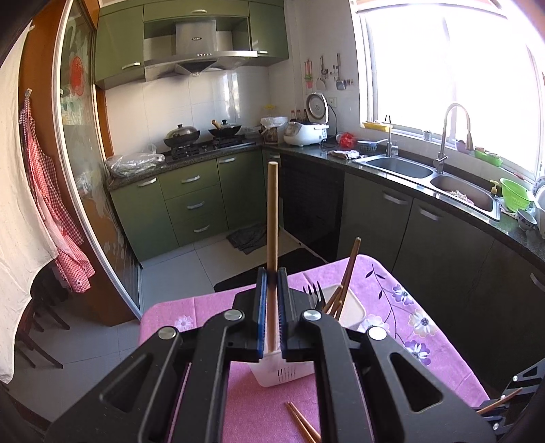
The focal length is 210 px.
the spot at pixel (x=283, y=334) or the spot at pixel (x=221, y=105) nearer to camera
spot at pixel (x=283, y=334)

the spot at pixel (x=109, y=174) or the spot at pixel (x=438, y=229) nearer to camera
spot at pixel (x=438, y=229)

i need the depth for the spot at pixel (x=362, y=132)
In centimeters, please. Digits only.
137

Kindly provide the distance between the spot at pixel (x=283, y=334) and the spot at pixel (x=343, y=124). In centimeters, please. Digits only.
174

